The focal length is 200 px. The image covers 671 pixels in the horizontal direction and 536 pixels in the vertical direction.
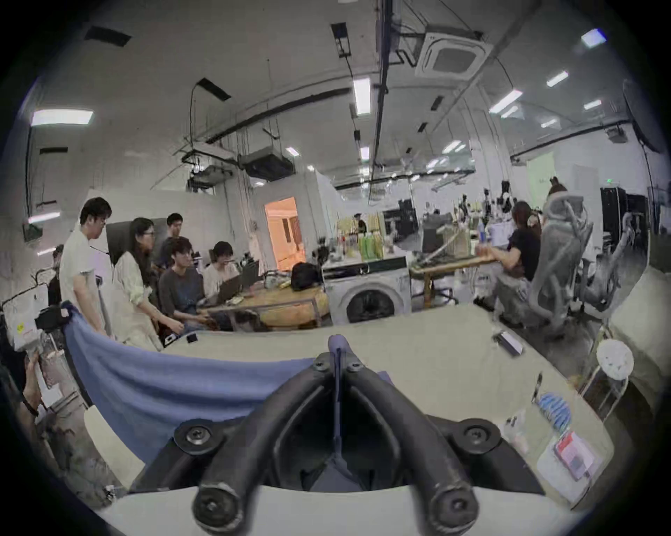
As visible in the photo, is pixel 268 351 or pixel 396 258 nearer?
pixel 268 351

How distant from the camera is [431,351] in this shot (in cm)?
68.5

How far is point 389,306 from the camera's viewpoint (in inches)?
54.68

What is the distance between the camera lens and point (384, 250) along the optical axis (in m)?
1.308

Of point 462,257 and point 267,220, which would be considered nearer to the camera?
point 462,257

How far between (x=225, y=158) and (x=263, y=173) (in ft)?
4.755

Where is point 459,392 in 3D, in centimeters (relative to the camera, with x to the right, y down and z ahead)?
(37.7, 37.9, 44.8)

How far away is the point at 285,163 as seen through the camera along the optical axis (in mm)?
5211

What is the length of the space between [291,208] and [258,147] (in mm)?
2578

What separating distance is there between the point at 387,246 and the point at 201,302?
1750 millimetres

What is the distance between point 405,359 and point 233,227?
20.923 feet

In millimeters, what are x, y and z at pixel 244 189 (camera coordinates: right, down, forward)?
(-2978, -2565, 5727)

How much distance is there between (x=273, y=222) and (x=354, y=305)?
5775 millimetres

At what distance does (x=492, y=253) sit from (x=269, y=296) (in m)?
1.609

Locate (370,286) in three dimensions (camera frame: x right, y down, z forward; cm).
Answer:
(23.6, 12.3, 132.7)

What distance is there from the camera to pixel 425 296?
1.322 m

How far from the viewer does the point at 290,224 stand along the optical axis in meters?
6.449

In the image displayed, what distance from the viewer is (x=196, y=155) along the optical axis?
3951mm

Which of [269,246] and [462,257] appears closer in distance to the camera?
[462,257]

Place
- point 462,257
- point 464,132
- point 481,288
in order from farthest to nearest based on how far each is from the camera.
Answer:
point 464,132, point 481,288, point 462,257

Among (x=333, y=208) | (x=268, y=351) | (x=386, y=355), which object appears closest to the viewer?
(x=386, y=355)

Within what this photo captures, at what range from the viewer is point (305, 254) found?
6.458 meters

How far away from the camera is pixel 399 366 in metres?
0.659
